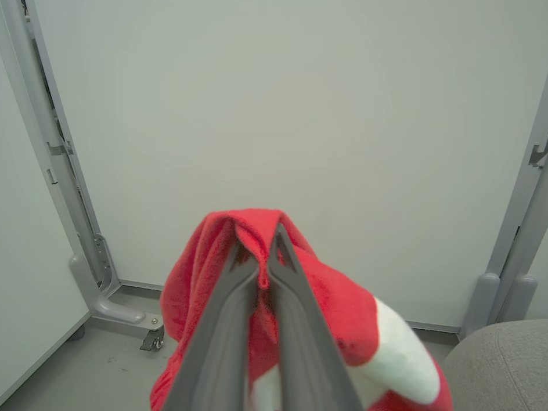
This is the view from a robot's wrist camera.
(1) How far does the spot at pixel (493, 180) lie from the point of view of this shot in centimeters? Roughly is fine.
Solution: 53
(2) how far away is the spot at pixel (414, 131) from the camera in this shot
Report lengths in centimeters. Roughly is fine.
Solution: 52
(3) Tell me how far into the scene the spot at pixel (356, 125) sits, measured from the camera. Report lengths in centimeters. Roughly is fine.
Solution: 53
